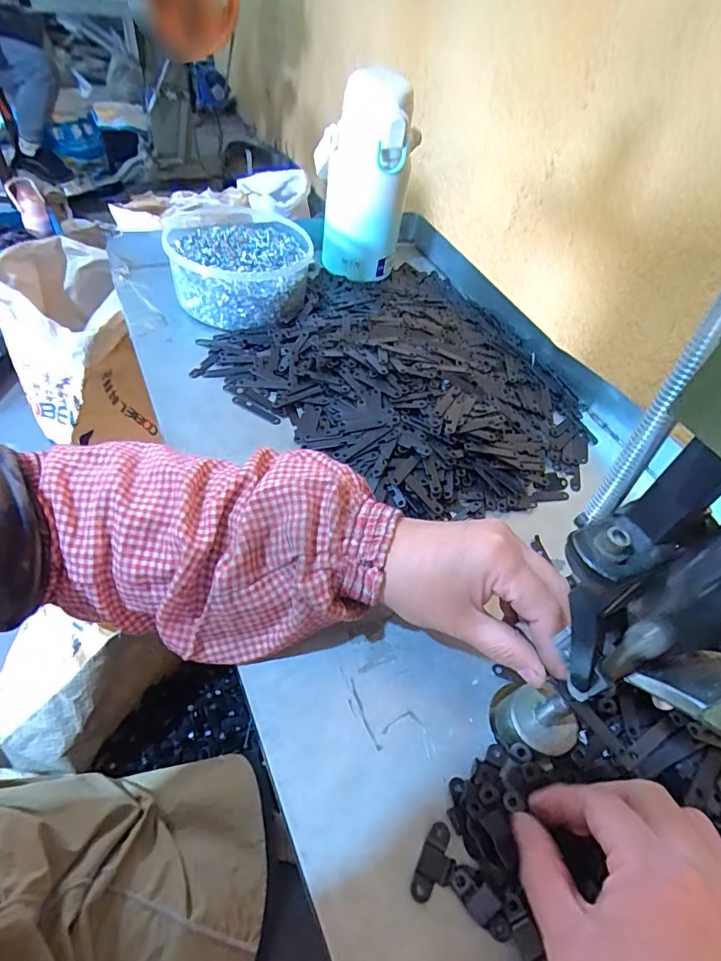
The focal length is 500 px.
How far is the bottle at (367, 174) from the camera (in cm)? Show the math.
Opposite edges: (385, 69), (337, 276)
Real size ≈ 23.9 cm
Size in the image = sqrt((385 - 337)^2 + (276 - 69)^2) = 212 px
Depth = focal length * real size / size in the image = 500 * 23.9 / 212 = 56.4 cm
